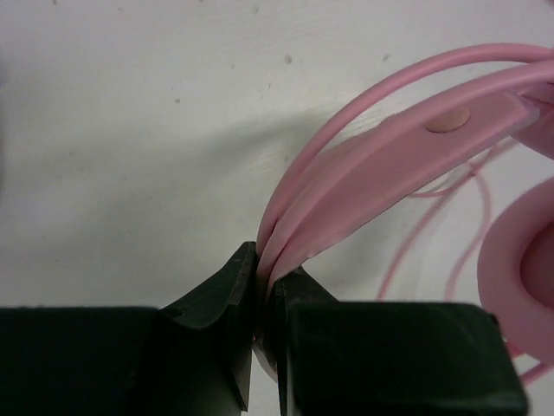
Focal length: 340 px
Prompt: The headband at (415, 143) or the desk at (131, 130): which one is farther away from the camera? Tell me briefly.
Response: For the headband at (415, 143) versus the desk at (131, 130), the deeper object is the desk.

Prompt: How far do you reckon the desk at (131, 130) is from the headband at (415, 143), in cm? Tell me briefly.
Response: As the crow flies, the desk at (131, 130) to the headband at (415, 143) is 23.7 cm.

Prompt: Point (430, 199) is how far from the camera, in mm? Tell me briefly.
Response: Point (430, 199) is at a depth of 329 mm.

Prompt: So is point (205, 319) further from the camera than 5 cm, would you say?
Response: Yes

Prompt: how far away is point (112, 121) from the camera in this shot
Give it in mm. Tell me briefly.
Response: The depth of point (112, 121) is 264 mm.

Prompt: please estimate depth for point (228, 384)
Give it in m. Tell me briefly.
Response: In camera coordinates, point (228, 384) has a depth of 0.072 m.

